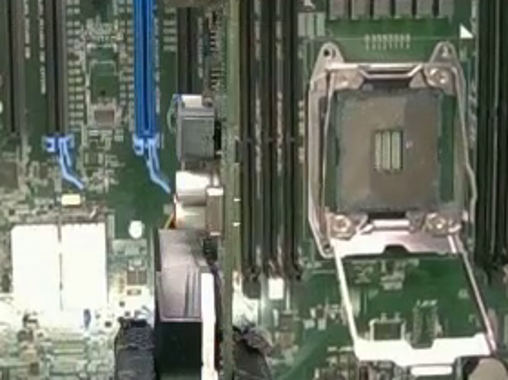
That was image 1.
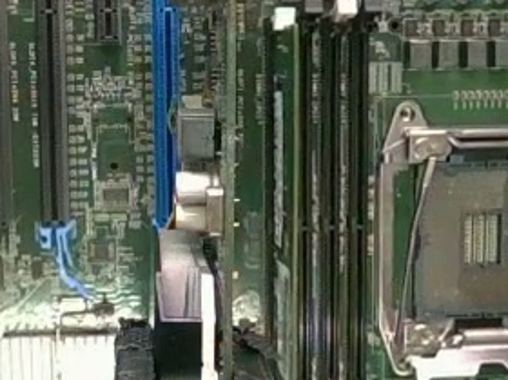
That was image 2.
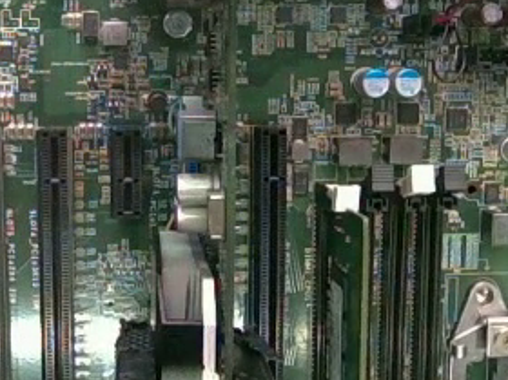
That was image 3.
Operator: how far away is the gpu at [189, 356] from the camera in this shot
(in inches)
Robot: 5.1
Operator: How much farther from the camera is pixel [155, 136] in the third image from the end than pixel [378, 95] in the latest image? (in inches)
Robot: 4.6
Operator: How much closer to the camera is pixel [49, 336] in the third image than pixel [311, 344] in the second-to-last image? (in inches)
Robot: 2.6
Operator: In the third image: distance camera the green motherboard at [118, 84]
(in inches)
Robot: 7.9
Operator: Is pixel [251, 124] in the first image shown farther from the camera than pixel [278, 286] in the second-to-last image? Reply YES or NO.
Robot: YES
